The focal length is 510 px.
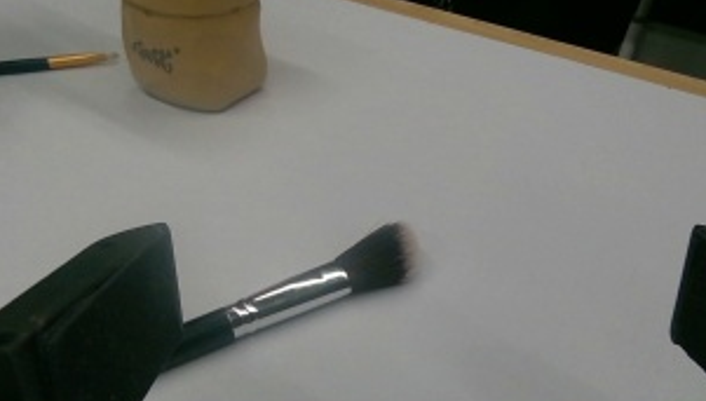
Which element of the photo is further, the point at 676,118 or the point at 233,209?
the point at 676,118

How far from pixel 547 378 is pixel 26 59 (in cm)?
37.3

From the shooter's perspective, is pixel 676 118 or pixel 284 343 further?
pixel 676 118

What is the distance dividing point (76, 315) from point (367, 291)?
0.147 metres

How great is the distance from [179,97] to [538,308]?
23.2 centimetres

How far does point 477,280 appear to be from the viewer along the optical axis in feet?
0.684

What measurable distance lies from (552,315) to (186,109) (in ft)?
0.782

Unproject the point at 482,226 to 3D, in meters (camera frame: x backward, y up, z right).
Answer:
(-0.236, -0.012, 0.061)

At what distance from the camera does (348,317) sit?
0.192 m

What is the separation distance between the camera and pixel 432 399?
0.165 metres

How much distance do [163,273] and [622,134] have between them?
1.003 feet

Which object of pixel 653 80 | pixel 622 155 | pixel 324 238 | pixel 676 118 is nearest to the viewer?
pixel 324 238

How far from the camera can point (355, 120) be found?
311 millimetres

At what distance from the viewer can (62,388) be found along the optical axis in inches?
2.31

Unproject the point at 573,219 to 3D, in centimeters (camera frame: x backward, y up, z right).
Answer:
(-24.2, -0.9, 10.7)

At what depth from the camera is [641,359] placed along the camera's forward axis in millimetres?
178

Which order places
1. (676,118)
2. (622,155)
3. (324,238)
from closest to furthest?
1. (324,238)
2. (622,155)
3. (676,118)

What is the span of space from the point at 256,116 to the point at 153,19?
74 mm

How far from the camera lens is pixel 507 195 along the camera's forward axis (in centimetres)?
25.5

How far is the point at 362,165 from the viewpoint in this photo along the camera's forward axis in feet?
0.897

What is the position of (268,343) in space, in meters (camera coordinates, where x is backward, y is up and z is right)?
(-0.182, -0.051, -0.030)

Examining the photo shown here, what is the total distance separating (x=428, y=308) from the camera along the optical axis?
0.642 feet

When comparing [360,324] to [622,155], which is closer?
[360,324]
